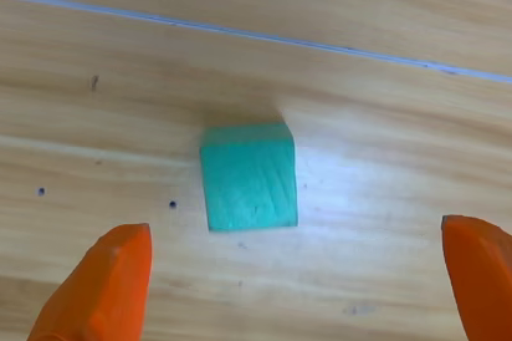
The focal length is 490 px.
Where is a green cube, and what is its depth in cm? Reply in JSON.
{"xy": [250, 176], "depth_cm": 21.0}
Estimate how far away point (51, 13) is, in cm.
22.1
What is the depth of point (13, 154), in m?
0.242
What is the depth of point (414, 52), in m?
0.236
